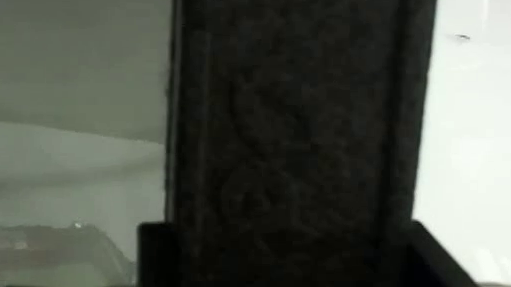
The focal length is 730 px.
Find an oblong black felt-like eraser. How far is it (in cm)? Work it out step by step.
Location: (302, 26)
Endpoints: (167, 173), (413, 188)
Size in the image = √((413 − 167)² + (188 − 173)²) = 246 px
Real size ≈ 5.5 cm
Distance = focal length × real size ÷ size in the image = 730 × 5.5 ÷ 246 = 16.3 cm
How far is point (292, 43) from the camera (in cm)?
16.1
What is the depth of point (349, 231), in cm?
16.6
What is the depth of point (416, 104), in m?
0.163
